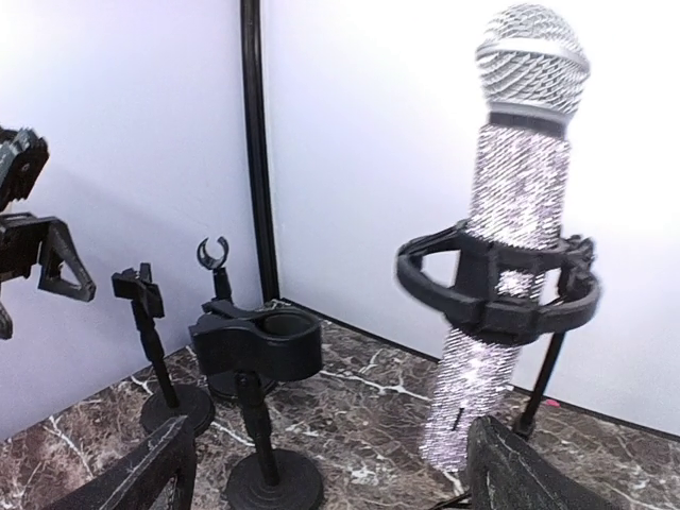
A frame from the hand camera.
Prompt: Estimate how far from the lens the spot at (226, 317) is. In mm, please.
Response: About 271 mm from the camera.

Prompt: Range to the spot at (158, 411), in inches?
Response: That's 17.3 in.

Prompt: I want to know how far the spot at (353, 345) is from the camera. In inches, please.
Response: 24.1 in, roughly.

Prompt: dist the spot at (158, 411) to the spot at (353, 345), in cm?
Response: Estimated: 33.4 cm.

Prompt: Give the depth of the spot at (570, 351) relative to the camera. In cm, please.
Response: Its depth is about 43.2 cm.

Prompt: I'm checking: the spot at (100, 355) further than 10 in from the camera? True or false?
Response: True

